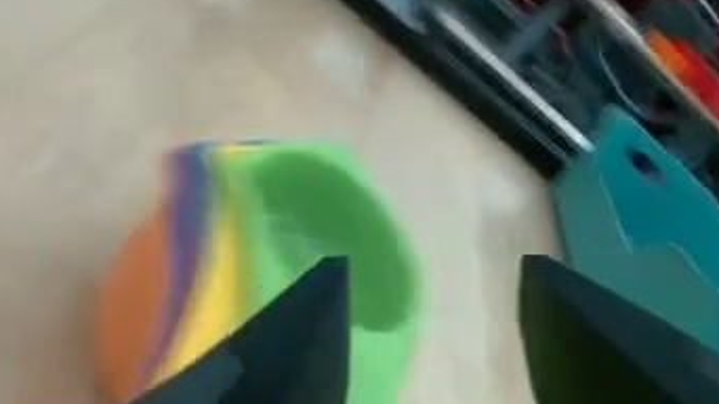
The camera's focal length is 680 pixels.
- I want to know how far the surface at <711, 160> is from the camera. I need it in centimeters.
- The image puts the surface at <711, 160> at a depth of 329.2 centimetres.
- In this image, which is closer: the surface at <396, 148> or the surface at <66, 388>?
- In the comparison between the surface at <396, 148> and the surface at <66, 388>, the closer to the camera is the surface at <66, 388>.
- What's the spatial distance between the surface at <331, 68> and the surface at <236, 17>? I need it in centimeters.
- The surface at <236, 17> lies at a distance from the surface at <331, 68> of about 6.6 centimetres.
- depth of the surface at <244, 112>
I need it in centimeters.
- The surface at <244, 112> sits 31.0 centimetres from the camera.
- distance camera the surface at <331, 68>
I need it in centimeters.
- The depth at the surface at <331, 68> is 39.8 centimetres.
